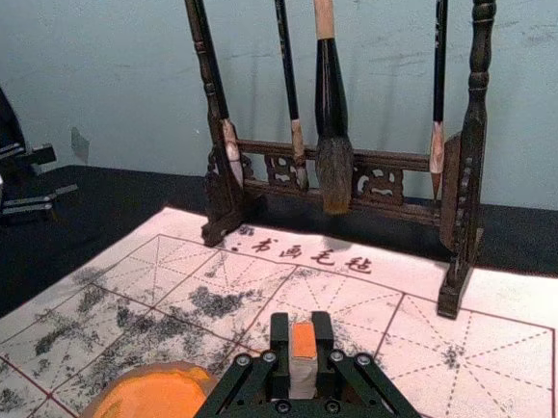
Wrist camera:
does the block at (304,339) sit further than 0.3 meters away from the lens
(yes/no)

No

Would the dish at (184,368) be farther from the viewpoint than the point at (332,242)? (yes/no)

No

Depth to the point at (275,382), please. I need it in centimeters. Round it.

13

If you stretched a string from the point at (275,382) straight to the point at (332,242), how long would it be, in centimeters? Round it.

26

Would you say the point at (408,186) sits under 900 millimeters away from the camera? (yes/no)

Yes

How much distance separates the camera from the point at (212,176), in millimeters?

407

